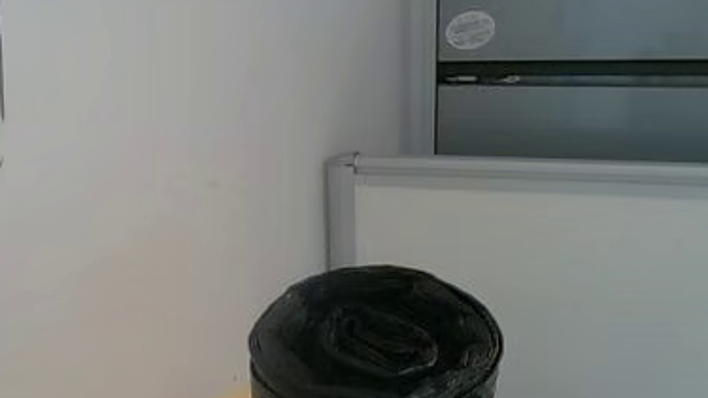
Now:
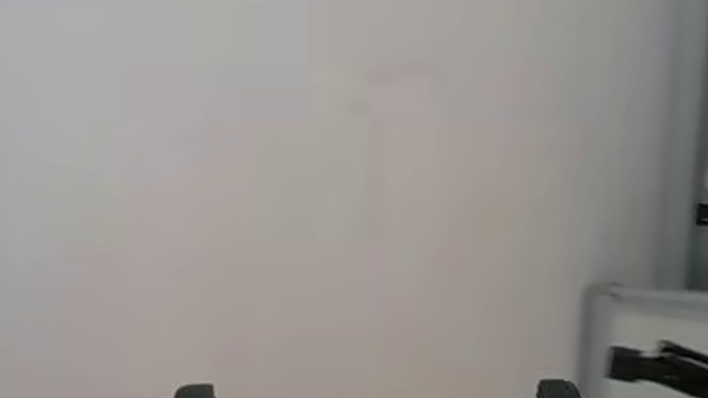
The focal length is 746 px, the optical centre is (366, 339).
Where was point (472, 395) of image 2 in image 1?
[202, 284]
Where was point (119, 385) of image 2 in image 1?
out of view
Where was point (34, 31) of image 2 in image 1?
out of view
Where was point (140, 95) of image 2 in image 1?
out of view
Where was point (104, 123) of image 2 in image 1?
out of view
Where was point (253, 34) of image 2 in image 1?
out of view
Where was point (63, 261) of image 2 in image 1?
out of view
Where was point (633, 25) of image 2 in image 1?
out of view
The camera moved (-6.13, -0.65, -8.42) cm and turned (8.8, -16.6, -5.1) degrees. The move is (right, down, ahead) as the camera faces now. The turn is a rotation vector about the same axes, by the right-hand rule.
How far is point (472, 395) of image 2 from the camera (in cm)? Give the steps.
Match in image 1: (202, 284)
Lens distortion: small
Without the rotation = (202, 284) rotated by (-8.8, 16.6, 5.1) degrees = (421, 395)
Shift in x = 421 − 472 = -51 px
Pixels from centre = 421 − 366 = 55 px
Depth = (focal length × move right − pixels from centre × move ahead) / shift = (746 × (-6.13) − 55 × (-8.42)) / (-51) = (-4572.98 − (-463.1)) / (-51) = -4109.88 / (-51) = 80.6 cm
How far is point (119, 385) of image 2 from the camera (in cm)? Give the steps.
Match in image 1: out of view, so can't triangulate
Depth ≈ 44.0 cm
